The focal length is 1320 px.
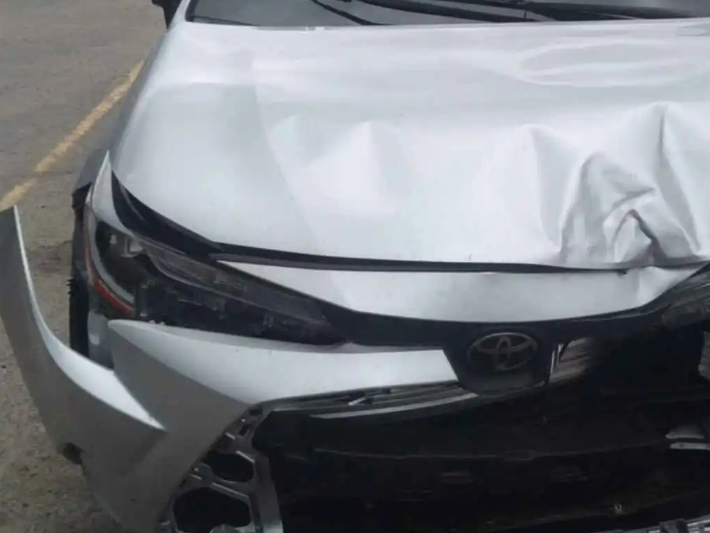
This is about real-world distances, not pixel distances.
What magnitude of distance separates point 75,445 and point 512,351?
0.94 meters

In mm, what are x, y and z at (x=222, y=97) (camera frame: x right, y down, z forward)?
(-313, -401, 3142)

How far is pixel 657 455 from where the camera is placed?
8.68ft

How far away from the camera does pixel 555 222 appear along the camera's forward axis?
2.56 meters

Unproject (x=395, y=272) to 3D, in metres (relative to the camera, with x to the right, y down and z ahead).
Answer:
(0.08, 0.01, 2.50)

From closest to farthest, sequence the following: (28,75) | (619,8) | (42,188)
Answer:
1. (619,8)
2. (42,188)
3. (28,75)

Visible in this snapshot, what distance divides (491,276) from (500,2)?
4.69 feet

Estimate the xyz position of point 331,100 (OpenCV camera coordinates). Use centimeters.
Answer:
(-5, -39, 309)

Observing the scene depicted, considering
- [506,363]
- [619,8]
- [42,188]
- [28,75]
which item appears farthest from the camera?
[28,75]

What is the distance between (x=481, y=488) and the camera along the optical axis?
2613mm

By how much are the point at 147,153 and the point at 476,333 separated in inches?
36.1

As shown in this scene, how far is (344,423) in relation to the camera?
2530 millimetres

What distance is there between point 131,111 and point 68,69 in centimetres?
567

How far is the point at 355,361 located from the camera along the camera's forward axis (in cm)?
243

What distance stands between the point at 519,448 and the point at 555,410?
11 centimetres

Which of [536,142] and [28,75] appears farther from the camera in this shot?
[28,75]

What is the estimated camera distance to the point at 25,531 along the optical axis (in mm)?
3496

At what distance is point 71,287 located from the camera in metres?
3.11

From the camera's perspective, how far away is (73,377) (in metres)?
2.62

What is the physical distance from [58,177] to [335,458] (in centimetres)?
412

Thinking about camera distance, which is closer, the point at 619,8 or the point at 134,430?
the point at 134,430

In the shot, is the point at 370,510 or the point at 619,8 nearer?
the point at 370,510

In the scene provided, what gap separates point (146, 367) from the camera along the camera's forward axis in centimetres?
253
